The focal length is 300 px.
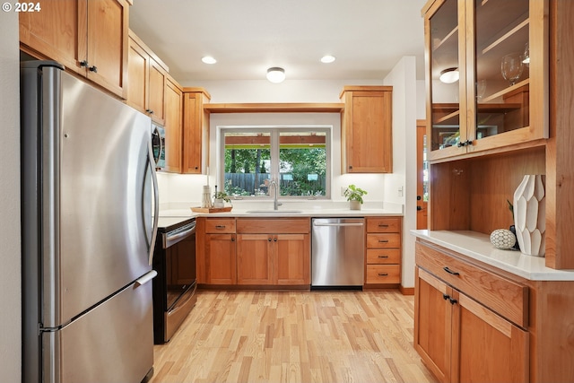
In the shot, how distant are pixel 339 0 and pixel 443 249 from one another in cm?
197

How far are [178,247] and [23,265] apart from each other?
1436mm

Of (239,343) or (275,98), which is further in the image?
(275,98)

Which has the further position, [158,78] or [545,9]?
[158,78]

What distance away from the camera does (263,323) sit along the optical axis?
2.60m

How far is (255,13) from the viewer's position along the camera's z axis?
2475 millimetres

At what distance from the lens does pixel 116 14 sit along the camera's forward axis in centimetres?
189

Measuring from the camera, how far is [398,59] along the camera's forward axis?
133 inches

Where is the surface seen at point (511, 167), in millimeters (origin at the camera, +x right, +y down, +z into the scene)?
(1280, -138, 1693)

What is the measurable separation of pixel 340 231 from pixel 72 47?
2.77 m

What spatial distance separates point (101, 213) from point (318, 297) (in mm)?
2443

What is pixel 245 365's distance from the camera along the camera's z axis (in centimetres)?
197

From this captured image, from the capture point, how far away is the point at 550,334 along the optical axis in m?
1.04

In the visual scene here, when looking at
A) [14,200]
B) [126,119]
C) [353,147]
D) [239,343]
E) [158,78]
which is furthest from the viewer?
[353,147]

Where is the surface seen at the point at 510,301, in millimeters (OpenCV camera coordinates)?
(857, 423, 1139)

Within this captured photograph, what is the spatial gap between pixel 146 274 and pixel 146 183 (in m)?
0.54

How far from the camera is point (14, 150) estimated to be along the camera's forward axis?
108 centimetres

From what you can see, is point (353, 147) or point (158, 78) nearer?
point (158, 78)

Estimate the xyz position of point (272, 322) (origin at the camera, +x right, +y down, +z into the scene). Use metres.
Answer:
(-0.13, 1.15, 2.61)

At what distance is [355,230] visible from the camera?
3.36 m

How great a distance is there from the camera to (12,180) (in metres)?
1.06

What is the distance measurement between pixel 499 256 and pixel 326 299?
2119 millimetres

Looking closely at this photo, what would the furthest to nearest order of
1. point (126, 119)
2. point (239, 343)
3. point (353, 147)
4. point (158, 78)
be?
point (353, 147) → point (158, 78) → point (239, 343) → point (126, 119)
